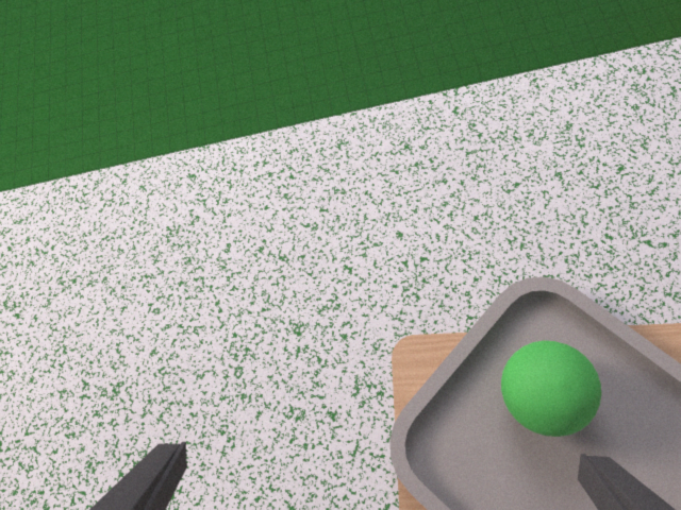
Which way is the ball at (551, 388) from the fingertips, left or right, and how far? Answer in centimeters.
7.1 to the right

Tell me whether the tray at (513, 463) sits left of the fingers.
no

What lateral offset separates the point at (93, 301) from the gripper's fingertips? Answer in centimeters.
15.1 to the left

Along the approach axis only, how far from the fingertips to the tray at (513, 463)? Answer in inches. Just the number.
3.5

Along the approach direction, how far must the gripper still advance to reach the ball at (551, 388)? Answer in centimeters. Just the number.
6.9

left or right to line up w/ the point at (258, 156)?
left

